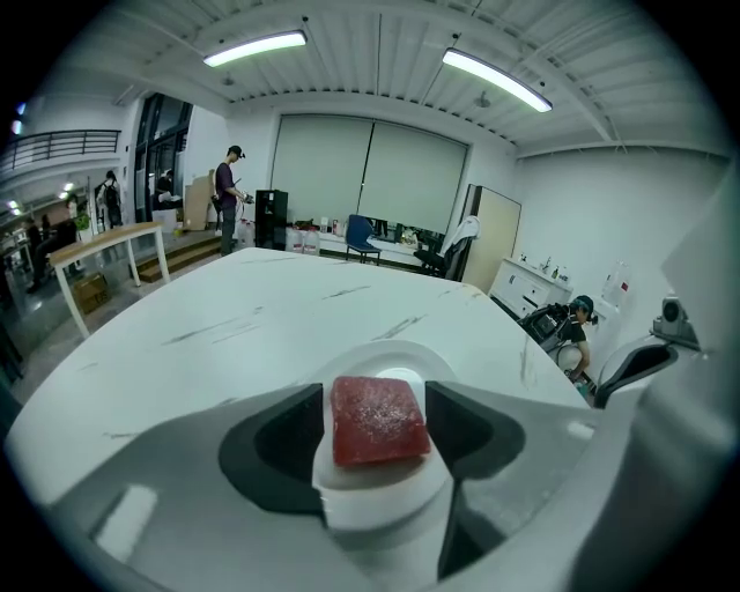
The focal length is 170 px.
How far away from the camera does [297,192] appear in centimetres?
295.7

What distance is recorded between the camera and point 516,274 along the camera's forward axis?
6.824ft

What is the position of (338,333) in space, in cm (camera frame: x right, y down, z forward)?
(-4.3, 4.8, 21.6)

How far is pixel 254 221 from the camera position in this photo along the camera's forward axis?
8.369ft

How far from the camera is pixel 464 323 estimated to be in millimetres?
292

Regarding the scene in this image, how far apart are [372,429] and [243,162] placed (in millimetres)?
4413

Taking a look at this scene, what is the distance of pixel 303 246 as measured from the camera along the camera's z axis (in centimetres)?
282.0

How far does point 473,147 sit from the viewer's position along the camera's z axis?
2296 mm

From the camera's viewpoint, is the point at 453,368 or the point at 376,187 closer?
the point at 453,368

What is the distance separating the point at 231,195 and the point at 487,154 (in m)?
4.310

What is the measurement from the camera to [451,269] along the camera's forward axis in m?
3.052

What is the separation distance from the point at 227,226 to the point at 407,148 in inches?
128.92

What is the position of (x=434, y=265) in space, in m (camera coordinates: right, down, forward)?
(0.985, -0.481, 2.653)

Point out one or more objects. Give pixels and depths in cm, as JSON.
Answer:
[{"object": "plate", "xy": [387, 356], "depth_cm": 18.5}, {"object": "meat", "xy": [378, 417], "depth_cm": 8.1}]

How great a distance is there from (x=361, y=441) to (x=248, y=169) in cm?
429.9

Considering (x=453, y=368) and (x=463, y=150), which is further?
(x=463, y=150)

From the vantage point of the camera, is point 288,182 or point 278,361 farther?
point 288,182

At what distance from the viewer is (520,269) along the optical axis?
2.006 m
